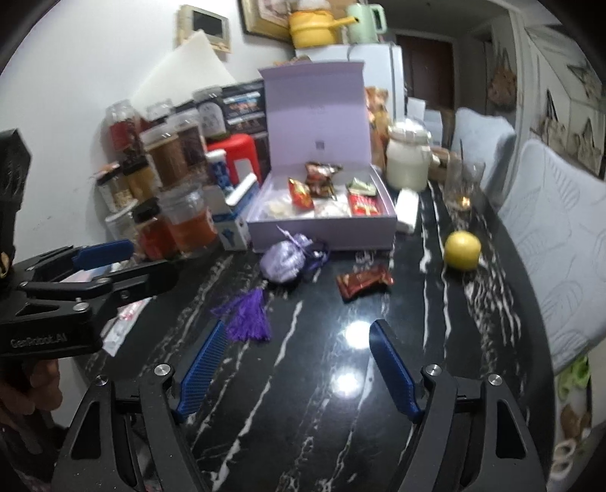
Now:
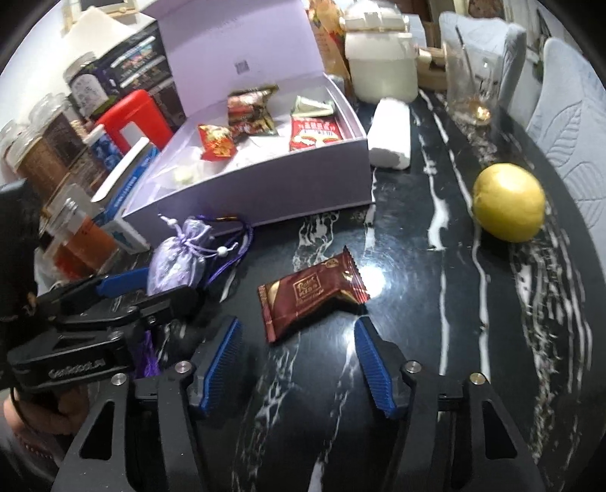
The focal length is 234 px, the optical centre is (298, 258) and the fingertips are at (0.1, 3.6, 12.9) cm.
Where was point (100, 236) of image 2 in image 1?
[205, 228]
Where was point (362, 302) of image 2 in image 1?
[389, 285]
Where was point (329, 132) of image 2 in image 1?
[372, 206]
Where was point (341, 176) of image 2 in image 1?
[381, 232]
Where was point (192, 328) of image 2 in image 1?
[291, 295]
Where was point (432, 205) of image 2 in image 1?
[423, 252]
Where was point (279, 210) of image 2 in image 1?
[345, 243]
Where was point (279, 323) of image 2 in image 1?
[351, 290]
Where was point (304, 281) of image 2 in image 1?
[363, 274]
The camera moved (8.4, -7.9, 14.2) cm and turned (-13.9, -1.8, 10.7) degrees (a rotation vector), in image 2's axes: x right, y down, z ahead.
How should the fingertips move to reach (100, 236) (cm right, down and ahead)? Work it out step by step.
Same point in image 1: (205, 228)
Lens distortion: too large to triangulate
Depth by eye ≈ 20.7 cm
Right of the camera ≈ -24.0 cm
Down from the camera ≈ -2.7 cm
Offset = (right, down, depth) − fingertips = (-24.0, -2.7, 20.7) − (0.1, 3.6, 12.9) = (-24.1, -6.3, 7.8) cm
Would closing now pinch that exact spot? no
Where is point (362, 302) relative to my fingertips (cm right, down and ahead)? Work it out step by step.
Same point in image 1: (389, 285)
Lens distortion: small
Without the rotation = (389, 285) rotated by (13.9, 1.8, -10.7) degrees = (397, 210)
Disparity in y = 210 − 302 = -92 px
Pixels from centre = 210 − 258 = -48 px
Depth = (focal length × move down − pixels from centre × move ahead) ÷ disparity = (234 × (-7.9) − (-48) × 14.2) ÷ (-92) = (-1848.6 − (-681.6)) ÷ (-92) = -1167 ÷ (-92) = 12.7 cm
Right of the camera ≈ 3.6 cm
Down from the camera ≈ 2.5 cm
Offset = (right, down, depth) − fingertips = (3.6, 2.5, 12.7) − (0.1, 3.6, 12.9) = (3.5, -1.1, -0.2) cm
Would closing now pinch that exact spot? maybe
